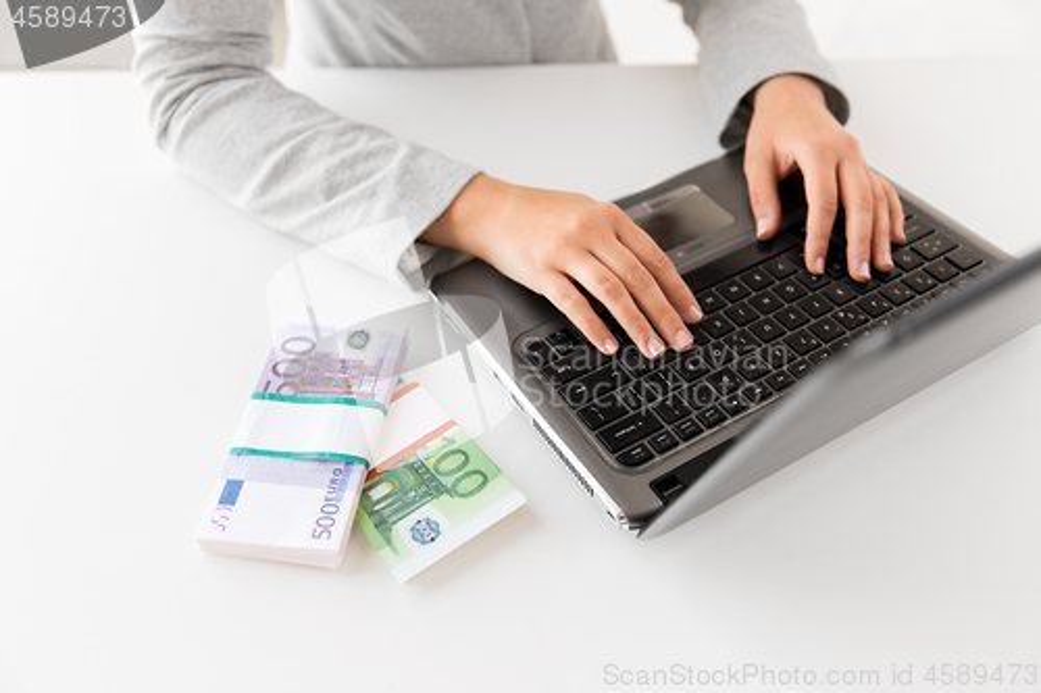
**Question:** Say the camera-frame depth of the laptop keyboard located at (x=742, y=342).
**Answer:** 66.1 cm

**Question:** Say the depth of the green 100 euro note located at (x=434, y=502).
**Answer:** 61.0 cm

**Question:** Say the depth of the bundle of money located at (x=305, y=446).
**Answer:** 62.6 cm

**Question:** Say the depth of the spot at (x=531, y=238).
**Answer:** 71.2 cm

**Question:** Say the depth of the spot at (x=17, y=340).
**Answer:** 70.2 cm

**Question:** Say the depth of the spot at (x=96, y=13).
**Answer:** 51.4 cm

